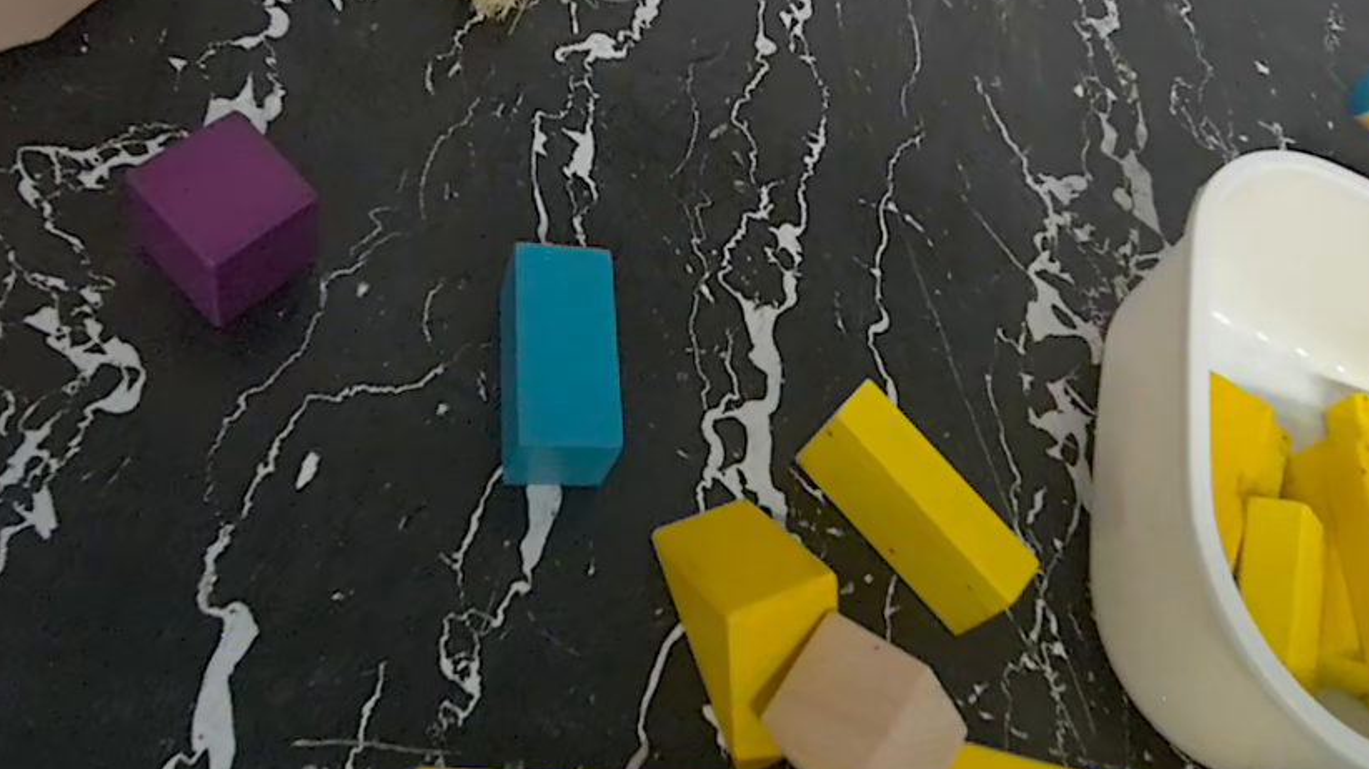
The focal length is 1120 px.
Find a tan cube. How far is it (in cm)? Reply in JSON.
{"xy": [863, 721], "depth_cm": 23.5}
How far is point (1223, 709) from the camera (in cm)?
25.5
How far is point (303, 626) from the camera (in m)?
0.243
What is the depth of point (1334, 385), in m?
0.373
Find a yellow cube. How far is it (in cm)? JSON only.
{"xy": [886, 478], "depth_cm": 27.6}
